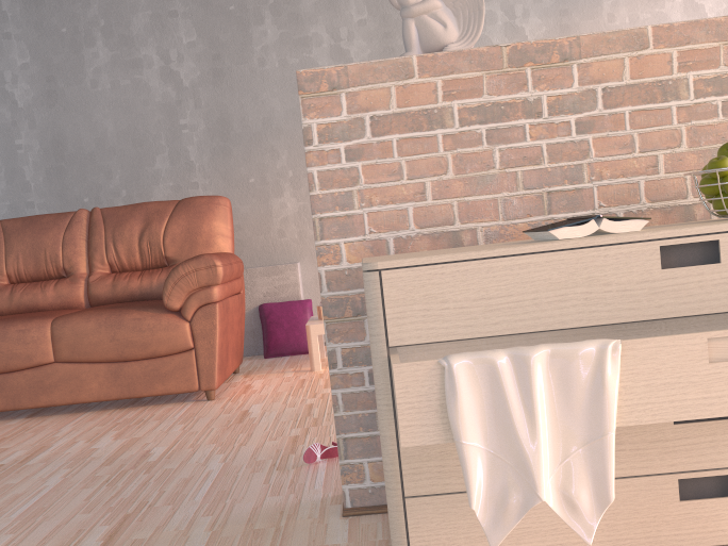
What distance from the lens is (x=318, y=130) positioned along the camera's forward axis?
2.20 meters

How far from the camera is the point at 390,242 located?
2211 millimetres

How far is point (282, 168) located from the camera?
585cm

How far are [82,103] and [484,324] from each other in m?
4.66

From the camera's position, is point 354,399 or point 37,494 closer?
point 354,399

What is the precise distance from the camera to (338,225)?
2.21 meters

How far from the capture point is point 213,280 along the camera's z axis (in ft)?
13.5

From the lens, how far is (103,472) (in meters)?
2.96

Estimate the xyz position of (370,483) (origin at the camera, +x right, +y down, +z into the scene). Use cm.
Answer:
(2, 50, 224)

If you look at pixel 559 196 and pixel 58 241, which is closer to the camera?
pixel 559 196

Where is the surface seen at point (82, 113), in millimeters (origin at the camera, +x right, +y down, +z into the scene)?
(-1751, -993, 5830)

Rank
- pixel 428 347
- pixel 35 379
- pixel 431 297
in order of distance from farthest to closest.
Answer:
pixel 35 379
pixel 428 347
pixel 431 297

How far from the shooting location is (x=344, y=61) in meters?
5.82

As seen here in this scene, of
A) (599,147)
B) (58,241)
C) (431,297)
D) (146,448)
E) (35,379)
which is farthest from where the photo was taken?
(58,241)

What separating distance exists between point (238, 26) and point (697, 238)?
452 centimetres

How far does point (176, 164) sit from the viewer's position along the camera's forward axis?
5.84 meters

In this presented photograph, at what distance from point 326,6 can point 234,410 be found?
2931 millimetres

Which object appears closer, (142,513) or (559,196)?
(559,196)

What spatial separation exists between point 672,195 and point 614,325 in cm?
46

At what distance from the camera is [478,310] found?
69.3 inches

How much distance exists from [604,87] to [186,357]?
2485mm

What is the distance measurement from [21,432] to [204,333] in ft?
2.89

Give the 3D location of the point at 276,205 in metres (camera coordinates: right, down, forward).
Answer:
(-0.55, -0.41, 5.86)
